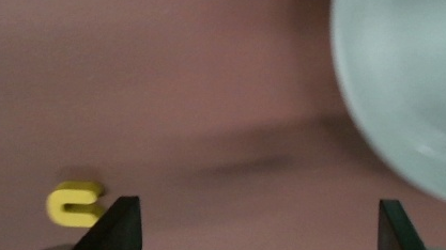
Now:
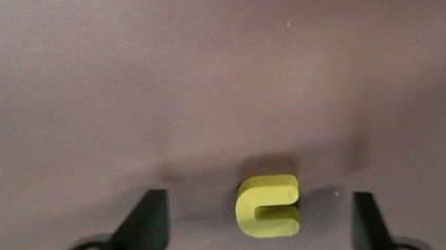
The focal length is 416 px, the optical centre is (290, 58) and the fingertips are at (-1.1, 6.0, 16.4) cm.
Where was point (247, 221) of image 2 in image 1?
[55, 212]
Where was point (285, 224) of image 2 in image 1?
[85, 218]
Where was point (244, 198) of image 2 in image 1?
[55, 196]
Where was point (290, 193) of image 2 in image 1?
[89, 196]
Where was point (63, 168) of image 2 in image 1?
out of view
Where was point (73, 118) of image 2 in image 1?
out of view
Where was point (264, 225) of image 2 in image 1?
[69, 217]
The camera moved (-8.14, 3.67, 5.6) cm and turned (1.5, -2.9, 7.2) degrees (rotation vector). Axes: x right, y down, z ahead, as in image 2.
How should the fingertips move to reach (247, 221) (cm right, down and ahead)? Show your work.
In image 1: (55, 212)
Lens distortion: small
Corrected for the turn = (55, 212) rotated by (-1.5, 2.9, -7.2) degrees = (101, 247)
Shift in x = 101 − 247 = -146 px
Pixels from centre = 101 − 290 = -189 px
Depth = (focal length × move right − pixels from centre × move ahead) / shift = (416 × (-8.14) − (-189) × 5.6) / (-146) = (-3386.24 − (-1058.4)) / (-146) = -2327.84 / (-146) = 15.9 cm
Right of the camera = (x − centre x) × depth / focal length = (247 − 290) × 15.9 / 416 = -1.6 cm
Down from the camera = (y − centre y) × depth / focal length = (221 − 58) × 15.9 / 416 = 6.2 cm
From the fingertips = (right, down, depth) − fingertips = (-1.6, 6.2, 15.9) − (-1.1, 6.0, 16.4) = (-0.5, 0.2, -0.5) cm
Is that point where the fingertips would close? yes
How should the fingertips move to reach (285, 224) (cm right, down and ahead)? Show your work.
In image 1: (85, 218)
Lens distortion: small
Corrected for the turn = (85, 218) rotated by (-1.5, 2.9, -7.2) degrees = (130, 250)
Shift in x = 130 − 285 = -155 px
Pixels from centre = 130 − 290 = -160 px
Depth = (focal length × move right − pixels from centre × move ahead) / shift = (416 × (-8.14) − (-160) × 5.6) / (-155) = (-3386.24 − (-896)) / (-155) = -2490.24 / (-155) = 16.1 cm
Right of the camera = (x − centre x) × depth / focal length = (285 − 290) × 16.1 / 416 = -0.2 cm
Down from the camera = (y − centre y) × depth / focal length = (224 − 58) × 16.1 / 416 = 6.4 cm
From the fingertips = (right, down, depth) − fingertips = (-0.2, 6.4, 16.1) − (-1.1, 6.0, 16.4) = (0.9, 0.4, -0.3) cm
Is that point where the fingertips would close? yes
